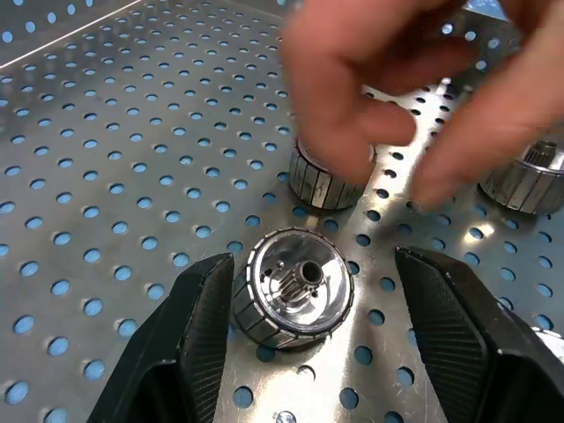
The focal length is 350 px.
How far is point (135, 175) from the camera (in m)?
0.181
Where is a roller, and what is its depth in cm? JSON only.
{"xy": [295, 289], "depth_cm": 11.0}
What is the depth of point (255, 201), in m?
0.177
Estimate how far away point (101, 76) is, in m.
0.232
